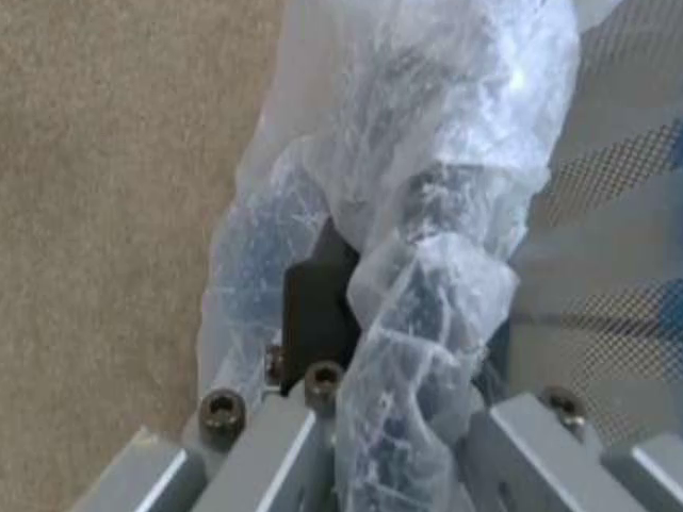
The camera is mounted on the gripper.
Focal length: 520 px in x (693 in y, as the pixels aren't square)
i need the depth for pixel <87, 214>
Approximately 13.6 in.
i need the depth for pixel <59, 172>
Approximately 13.4 in.
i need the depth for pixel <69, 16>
Approximately 13.9 in.
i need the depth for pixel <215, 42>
Approximately 15.5 in.
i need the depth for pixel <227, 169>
Approximately 15.3 in.
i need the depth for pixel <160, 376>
Approximately 14.2 in.
